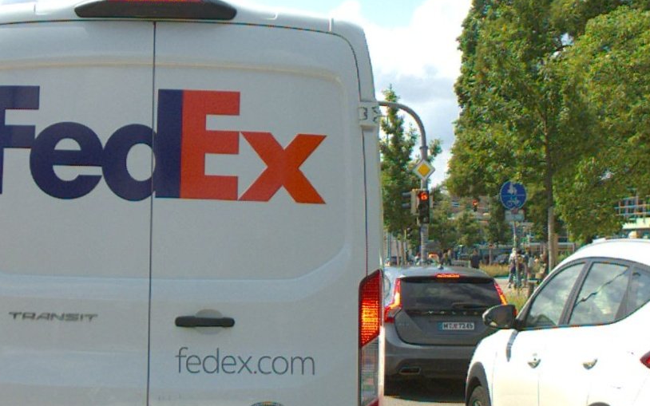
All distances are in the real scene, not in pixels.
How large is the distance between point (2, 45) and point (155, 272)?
1095mm

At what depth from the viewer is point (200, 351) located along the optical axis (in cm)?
511

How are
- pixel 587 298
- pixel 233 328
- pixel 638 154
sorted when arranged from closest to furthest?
pixel 233 328 < pixel 587 298 < pixel 638 154

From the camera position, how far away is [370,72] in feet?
17.5

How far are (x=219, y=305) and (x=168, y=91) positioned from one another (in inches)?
33.6

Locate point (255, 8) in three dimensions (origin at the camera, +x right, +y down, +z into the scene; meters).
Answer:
(-0.29, -0.76, 5.31)

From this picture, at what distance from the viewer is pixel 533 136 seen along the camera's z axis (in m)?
20.6

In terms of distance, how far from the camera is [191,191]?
16.9 ft

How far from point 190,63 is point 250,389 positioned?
4.20ft

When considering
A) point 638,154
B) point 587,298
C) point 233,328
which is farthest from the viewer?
point 638,154

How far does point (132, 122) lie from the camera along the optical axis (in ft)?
17.1

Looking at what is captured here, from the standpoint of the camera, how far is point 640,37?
3132 cm

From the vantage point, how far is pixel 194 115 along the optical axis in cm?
518

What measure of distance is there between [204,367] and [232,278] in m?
0.36

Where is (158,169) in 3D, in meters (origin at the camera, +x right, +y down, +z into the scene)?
(-0.67, -0.13, 5.14)

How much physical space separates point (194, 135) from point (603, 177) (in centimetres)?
2756

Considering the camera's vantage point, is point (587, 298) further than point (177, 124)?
Yes

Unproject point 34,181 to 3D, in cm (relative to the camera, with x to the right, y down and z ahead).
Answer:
(-117, -8, 514)

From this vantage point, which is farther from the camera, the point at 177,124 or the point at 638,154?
the point at 638,154

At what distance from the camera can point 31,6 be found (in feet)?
17.2

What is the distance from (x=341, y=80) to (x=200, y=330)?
1.14 m

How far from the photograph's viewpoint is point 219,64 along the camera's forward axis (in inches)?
207

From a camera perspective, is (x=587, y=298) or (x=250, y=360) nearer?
(x=250, y=360)
